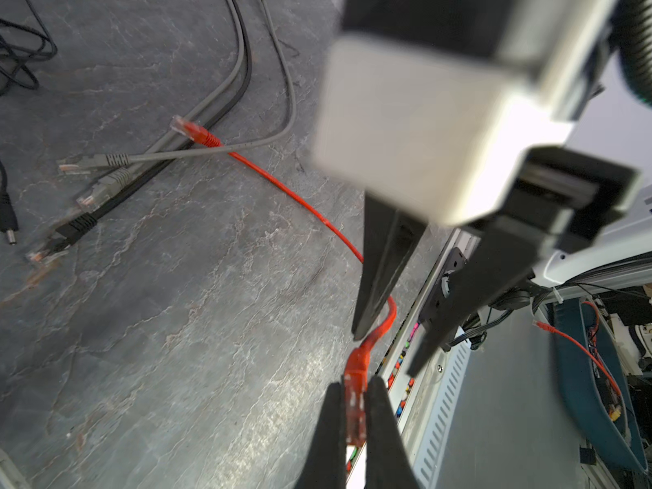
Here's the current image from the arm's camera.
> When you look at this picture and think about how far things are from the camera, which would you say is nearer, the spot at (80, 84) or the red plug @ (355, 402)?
From the camera's viewpoint, the closer of the spot at (80, 84) and the red plug @ (355, 402) is the red plug @ (355, 402).
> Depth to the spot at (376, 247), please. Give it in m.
In camera coordinates, the spot at (376, 247) has a depth of 0.124 m.
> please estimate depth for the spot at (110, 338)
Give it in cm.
In this image, the depth of the spot at (110, 338) is roughly 21.1 cm.
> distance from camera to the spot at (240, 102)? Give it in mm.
The distance from the camera to the spot at (240, 102) is 347 mm.
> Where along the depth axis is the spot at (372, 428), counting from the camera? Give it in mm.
Along the camera's viewing axis, the spot at (372, 428) is 71 mm out.
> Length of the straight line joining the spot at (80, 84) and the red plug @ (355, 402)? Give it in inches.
The distance of the spot at (80, 84) from the red plug @ (355, 402) is about 13.0 in.
